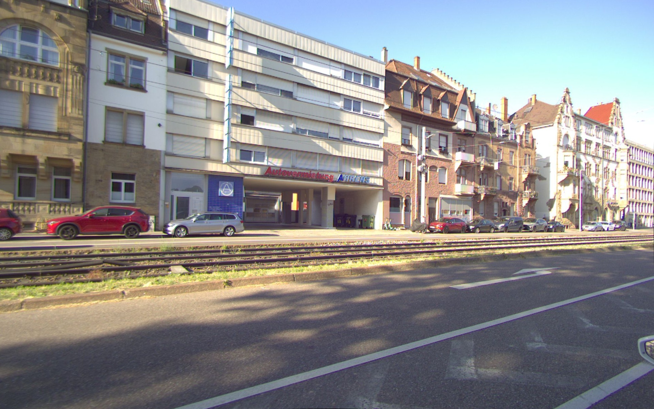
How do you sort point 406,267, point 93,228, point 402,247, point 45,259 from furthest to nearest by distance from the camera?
1. point 93,228
2. point 402,247
3. point 45,259
4. point 406,267

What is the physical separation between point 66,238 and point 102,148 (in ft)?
23.8

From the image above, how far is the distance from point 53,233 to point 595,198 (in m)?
77.3

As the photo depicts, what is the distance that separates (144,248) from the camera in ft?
39.8

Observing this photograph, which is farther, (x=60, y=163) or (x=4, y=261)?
(x=60, y=163)

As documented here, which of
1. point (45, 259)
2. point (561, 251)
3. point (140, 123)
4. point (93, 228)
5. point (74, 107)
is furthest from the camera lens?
point (140, 123)

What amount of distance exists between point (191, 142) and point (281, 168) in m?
6.98

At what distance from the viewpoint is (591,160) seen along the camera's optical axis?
60467 mm

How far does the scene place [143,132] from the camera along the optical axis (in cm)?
2230

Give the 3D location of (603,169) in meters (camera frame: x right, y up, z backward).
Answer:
(52.10, 6.83, -63.80)

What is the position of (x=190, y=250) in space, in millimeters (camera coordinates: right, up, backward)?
(-5014, -1520, -12141)

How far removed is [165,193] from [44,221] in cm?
661

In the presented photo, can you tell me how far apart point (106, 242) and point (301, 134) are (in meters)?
17.9

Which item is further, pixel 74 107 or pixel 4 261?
pixel 74 107

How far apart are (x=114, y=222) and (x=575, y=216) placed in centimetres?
6622

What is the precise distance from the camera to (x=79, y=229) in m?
16.9

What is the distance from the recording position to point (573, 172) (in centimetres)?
5316

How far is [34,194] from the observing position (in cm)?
1936

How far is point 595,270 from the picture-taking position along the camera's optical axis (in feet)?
28.2

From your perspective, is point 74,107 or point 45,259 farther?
point 74,107

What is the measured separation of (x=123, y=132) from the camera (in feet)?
71.3

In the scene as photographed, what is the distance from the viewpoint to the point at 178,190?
23.6 meters

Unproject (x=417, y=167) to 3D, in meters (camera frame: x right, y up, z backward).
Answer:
(8.22, 3.53, -31.47)
